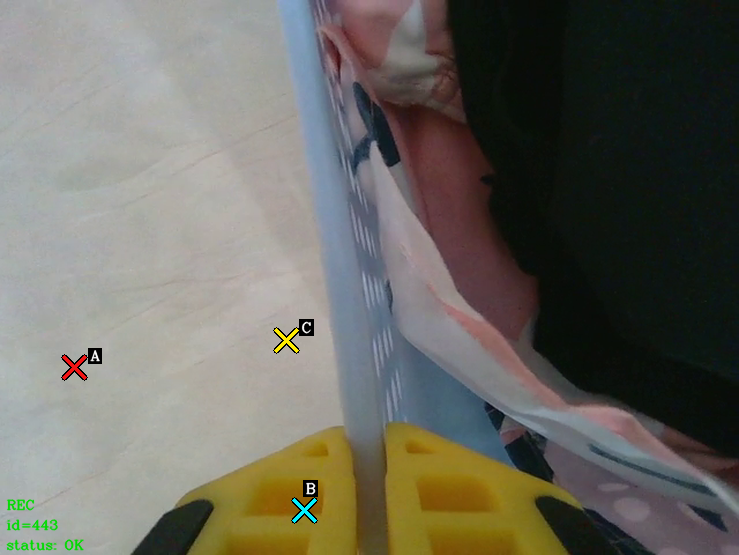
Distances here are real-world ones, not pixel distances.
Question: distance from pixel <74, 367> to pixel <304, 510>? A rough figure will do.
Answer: 153 mm

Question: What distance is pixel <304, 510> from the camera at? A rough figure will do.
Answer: 71 mm

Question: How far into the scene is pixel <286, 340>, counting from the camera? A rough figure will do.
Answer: 169 mm

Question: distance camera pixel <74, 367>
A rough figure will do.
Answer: 181 mm

